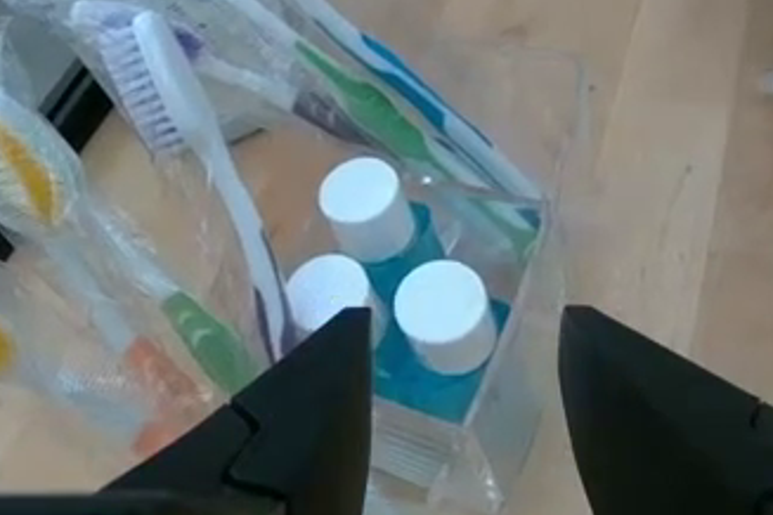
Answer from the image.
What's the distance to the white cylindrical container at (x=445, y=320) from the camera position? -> 17.9 centimeters
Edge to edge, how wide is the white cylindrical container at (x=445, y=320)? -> 2.1 centimeters
